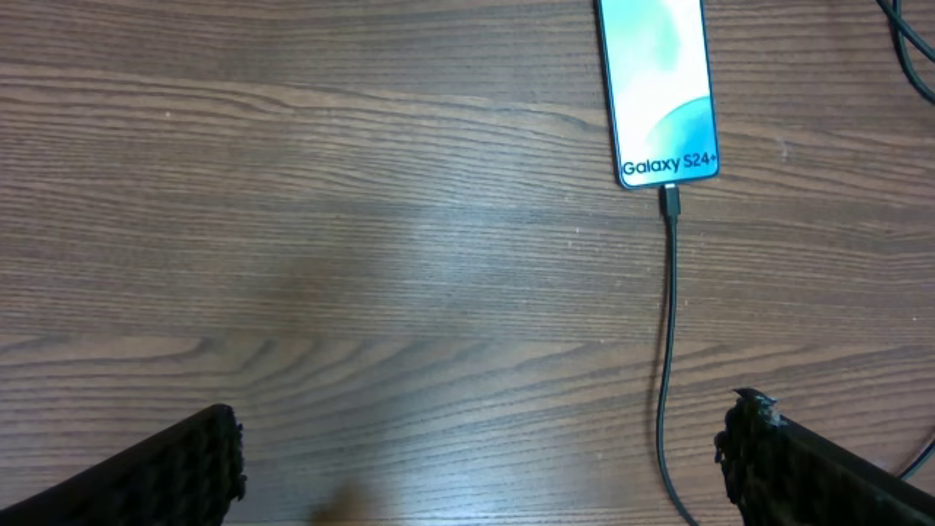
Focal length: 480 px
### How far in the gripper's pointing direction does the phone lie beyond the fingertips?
27.7 centimeters

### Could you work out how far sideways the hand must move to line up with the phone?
right by 13.3 centimeters

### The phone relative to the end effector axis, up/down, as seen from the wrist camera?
up by 3.7 centimeters

